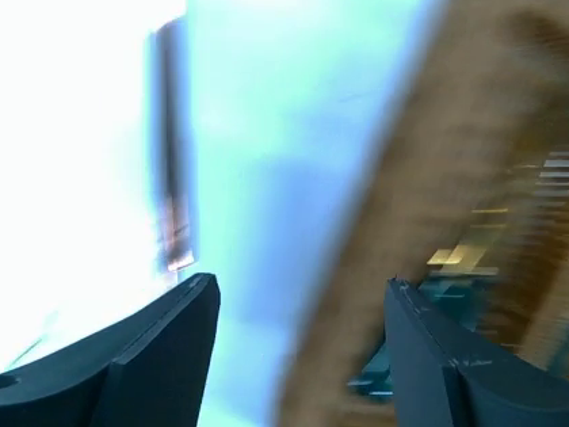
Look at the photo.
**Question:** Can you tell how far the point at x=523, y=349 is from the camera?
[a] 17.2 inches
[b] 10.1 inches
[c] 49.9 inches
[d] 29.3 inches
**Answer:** b

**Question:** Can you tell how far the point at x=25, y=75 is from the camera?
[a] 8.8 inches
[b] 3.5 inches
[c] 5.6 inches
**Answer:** a

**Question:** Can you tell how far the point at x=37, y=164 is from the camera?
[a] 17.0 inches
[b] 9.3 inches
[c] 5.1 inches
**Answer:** b

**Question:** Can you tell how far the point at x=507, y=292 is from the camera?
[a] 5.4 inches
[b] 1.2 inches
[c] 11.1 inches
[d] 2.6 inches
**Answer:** c

